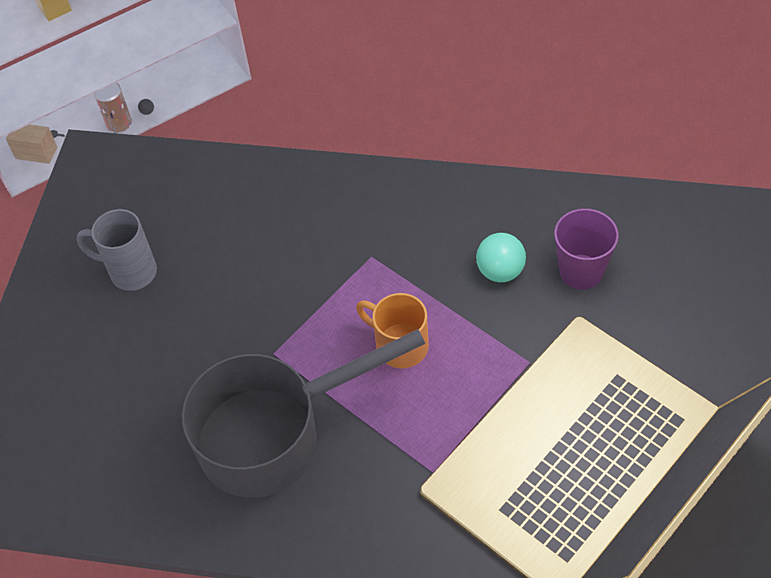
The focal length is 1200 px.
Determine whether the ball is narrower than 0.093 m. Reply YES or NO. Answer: YES
